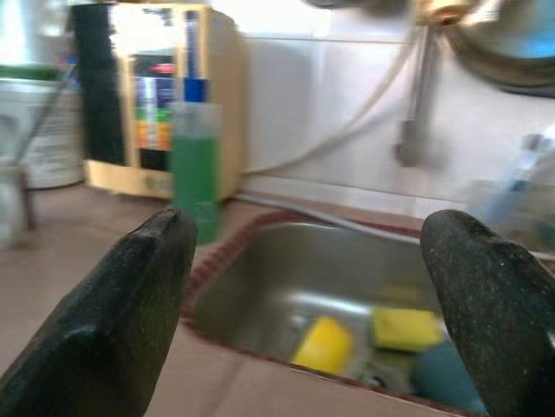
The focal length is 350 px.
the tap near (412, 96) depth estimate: 52 cm
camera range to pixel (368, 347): 51 cm
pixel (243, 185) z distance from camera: 66 cm
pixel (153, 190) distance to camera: 52 cm
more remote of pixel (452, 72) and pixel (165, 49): pixel (452, 72)
